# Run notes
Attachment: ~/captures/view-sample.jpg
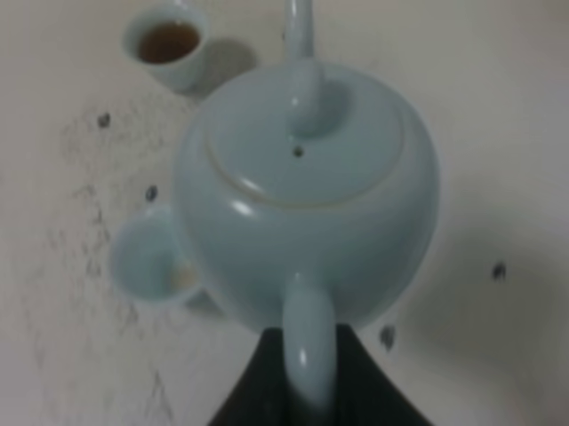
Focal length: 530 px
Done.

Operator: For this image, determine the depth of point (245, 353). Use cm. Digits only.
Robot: 28.2
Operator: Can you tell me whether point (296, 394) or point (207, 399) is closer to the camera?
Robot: point (296, 394)
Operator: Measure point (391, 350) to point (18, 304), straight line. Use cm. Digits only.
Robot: 21.0
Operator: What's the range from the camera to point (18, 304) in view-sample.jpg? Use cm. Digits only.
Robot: 31.0
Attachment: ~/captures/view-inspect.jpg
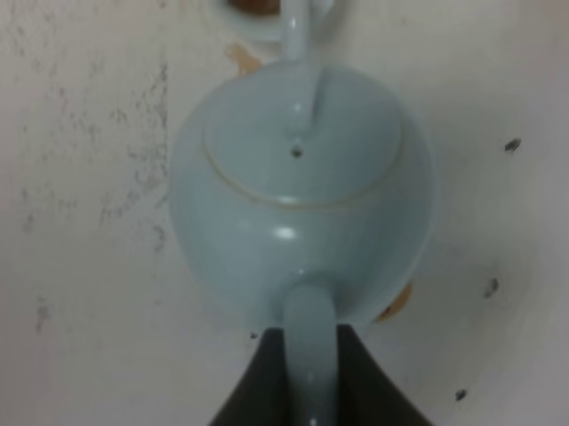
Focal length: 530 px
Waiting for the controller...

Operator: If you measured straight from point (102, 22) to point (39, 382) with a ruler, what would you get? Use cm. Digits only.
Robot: 16.6
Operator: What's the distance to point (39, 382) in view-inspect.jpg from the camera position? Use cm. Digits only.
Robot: 25.6
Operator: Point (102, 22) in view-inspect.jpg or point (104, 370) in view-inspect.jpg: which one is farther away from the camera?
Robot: point (104, 370) in view-inspect.jpg
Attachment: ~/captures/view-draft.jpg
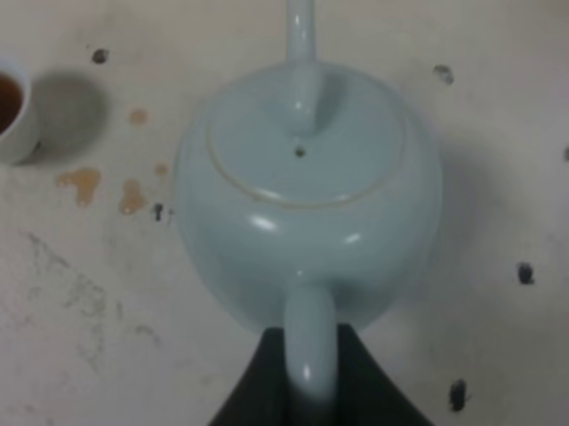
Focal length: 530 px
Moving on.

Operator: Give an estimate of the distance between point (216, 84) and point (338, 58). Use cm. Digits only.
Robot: 6.7
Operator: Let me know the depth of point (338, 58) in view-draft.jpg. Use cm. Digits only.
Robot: 28.7
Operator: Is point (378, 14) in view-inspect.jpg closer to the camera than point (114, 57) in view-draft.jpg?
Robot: Yes
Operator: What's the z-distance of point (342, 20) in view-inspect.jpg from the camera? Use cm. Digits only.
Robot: 24.7
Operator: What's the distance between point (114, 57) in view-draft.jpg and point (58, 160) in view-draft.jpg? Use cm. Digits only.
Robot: 6.6
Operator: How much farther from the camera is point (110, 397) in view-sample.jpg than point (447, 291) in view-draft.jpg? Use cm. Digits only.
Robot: 3.9
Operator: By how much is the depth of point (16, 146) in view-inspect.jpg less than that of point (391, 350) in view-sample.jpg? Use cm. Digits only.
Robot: 5.1
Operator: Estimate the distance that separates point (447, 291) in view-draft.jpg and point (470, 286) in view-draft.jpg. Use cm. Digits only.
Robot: 1.1
